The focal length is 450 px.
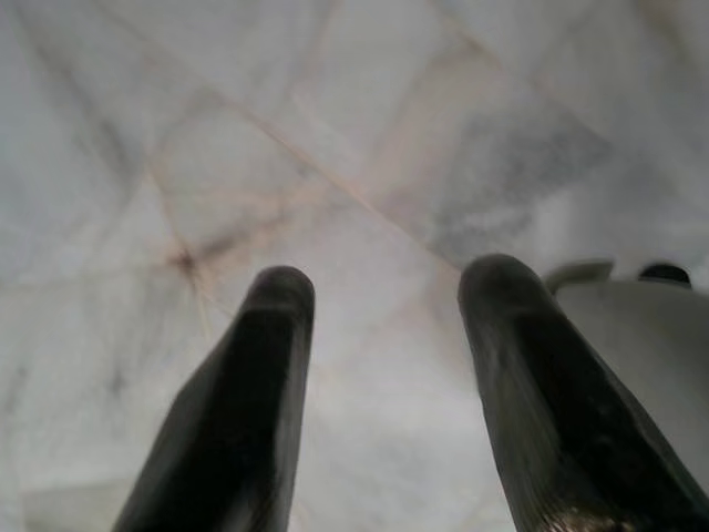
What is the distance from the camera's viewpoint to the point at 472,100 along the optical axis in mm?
604

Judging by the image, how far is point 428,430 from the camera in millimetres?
648

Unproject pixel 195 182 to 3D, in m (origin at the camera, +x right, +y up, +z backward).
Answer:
(-0.235, 0.122, -0.654)

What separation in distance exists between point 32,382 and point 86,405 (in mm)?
98

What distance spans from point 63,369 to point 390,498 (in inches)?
21.42

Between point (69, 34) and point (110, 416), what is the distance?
611 mm

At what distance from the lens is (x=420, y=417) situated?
648mm

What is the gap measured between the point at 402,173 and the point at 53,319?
585 millimetres

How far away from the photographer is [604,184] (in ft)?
1.951

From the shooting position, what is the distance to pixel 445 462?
650mm

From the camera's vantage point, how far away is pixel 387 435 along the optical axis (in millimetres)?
655

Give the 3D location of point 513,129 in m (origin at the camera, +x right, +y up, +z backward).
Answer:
(0.208, 0.183, -0.601)

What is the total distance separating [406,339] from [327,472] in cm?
23.4

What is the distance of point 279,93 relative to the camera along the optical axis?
2.077 feet

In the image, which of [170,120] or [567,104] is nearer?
[567,104]

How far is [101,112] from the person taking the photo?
26.64 inches

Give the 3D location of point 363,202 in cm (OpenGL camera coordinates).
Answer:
(0.8, 8.9, -63.1)

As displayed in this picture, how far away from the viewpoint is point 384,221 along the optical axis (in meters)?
0.630

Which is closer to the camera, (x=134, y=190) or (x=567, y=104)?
(x=567, y=104)

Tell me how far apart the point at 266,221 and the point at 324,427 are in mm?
312

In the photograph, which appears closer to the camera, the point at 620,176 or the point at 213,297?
the point at 620,176
